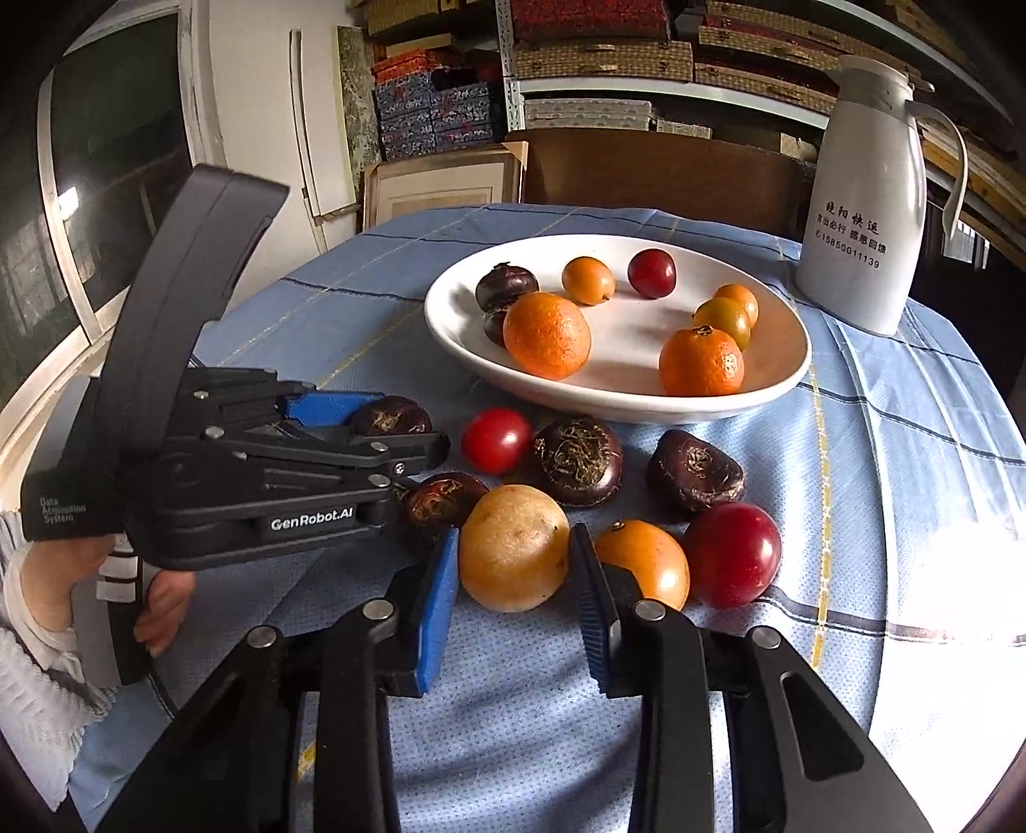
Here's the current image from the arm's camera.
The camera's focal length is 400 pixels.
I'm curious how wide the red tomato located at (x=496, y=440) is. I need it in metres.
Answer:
0.030 meters.
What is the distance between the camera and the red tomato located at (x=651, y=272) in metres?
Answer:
0.269 meters.
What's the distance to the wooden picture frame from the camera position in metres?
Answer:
1.047 meters.
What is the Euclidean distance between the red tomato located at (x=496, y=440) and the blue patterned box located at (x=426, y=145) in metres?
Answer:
1.527 meters.
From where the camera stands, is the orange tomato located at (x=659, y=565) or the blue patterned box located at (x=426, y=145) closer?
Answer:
The orange tomato.
